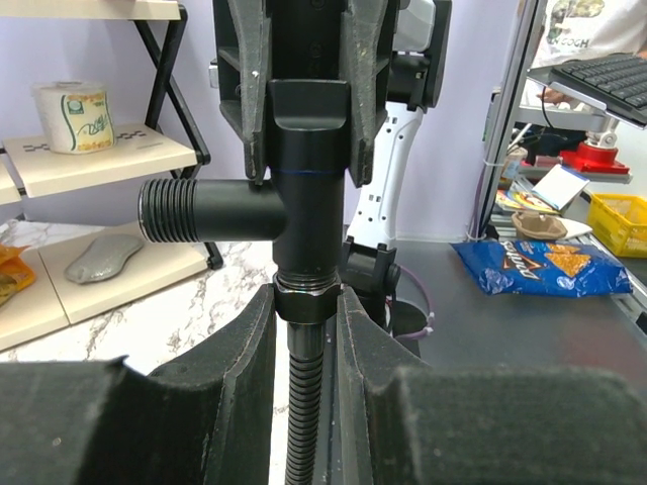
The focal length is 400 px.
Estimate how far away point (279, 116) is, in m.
0.112
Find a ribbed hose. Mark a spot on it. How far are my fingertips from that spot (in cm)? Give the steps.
Where the fingertips would meet: at (309, 297), depth ~ 14.9 cm
Ribbed hose: at (306, 373), depth ~ 15.2 cm
Forward = object depth - fingertip depth = 15.2 - 14.9 = 0.3 cm
Right of the fingertips ~ -0.1 cm
Down from the fingertips ~ 3.0 cm
Distance = sqrt(forward**2 + right**2 + down**2) = sqrt(0.3**2 + (-0.1)**2 + 3.0**2) = 3.0 cm
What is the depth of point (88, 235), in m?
0.785
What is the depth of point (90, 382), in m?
0.033
